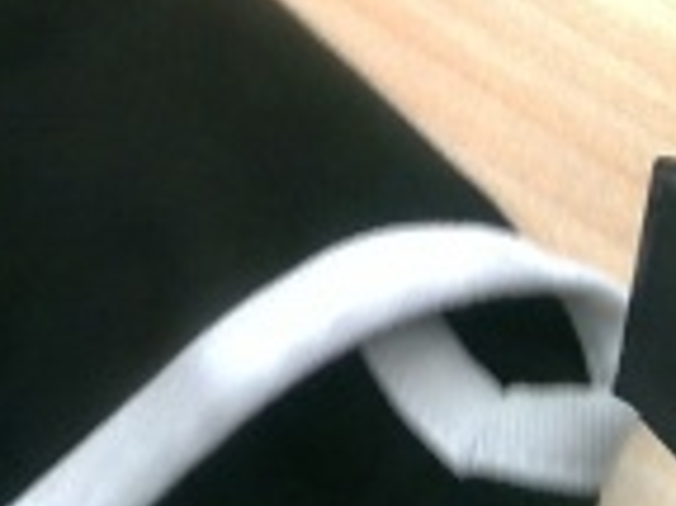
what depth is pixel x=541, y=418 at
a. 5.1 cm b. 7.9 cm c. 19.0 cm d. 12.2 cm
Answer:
d. 12.2 cm
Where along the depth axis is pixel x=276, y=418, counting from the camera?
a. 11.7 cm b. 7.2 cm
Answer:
a. 11.7 cm
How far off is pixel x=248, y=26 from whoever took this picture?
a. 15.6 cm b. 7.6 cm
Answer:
a. 15.6 cm
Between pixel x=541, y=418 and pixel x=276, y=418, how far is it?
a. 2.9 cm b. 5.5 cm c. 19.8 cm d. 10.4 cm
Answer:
a. 2.9 cm
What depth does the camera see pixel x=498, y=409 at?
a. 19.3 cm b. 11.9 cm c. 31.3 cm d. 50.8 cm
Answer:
b. 11.9 cm
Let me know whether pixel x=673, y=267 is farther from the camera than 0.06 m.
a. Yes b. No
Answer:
a. Yes
